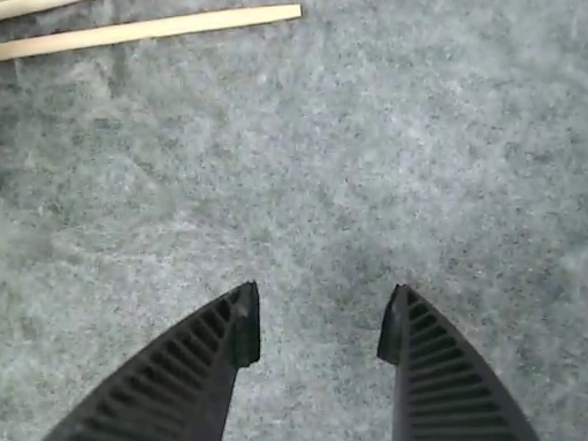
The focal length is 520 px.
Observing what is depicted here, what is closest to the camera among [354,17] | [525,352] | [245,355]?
[245,355]

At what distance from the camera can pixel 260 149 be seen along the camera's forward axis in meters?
0.174

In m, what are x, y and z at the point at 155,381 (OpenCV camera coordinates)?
(-0.025, 0.030, 0.096)

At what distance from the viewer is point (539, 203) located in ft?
0.541

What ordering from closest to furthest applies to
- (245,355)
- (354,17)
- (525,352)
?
(245,355) → (525,352) → (354,17)

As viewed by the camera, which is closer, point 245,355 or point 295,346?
point 245,355

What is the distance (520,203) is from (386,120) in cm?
5.0

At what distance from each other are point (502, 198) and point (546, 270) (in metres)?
0.026

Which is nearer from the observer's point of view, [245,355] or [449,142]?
[245,355]

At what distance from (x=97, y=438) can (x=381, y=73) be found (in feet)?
0.460

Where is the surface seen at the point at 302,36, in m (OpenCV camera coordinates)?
(0.003, -0.064, 0.180)

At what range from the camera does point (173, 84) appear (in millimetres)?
180

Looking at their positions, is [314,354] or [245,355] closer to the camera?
[245,355]

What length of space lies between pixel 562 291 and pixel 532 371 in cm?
2.6

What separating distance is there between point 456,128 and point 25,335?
0.510ft

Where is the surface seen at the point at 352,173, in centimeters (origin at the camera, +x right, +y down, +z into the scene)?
(1.9, -1.6, 17.1)

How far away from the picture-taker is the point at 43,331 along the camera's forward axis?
0.169m

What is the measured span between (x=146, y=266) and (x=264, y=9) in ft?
0.315

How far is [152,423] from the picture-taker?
0.085 m

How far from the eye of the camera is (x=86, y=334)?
16.8 cm

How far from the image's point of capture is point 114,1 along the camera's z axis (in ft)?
0.611

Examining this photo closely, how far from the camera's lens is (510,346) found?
158mm

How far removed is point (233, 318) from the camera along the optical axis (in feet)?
0.381
